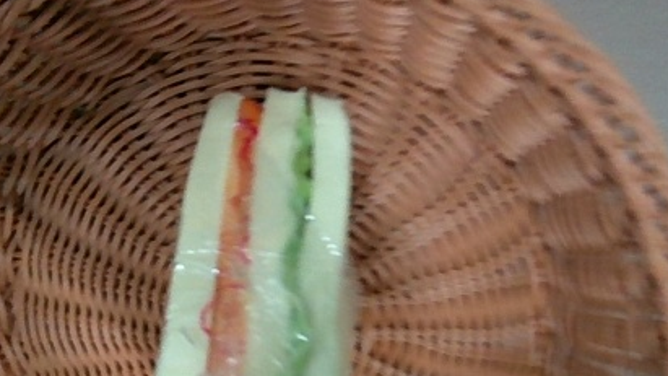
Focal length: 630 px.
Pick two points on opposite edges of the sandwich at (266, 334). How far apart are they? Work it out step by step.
True size: about 5.2 cm
Edge pixels: (167, 318), (349, 348)
Apparent size = sqrt((349 - 167)^2 + (348 - 318)^2) = 184 px
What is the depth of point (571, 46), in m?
0.182
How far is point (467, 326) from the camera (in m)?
0.240
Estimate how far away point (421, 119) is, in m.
0.232
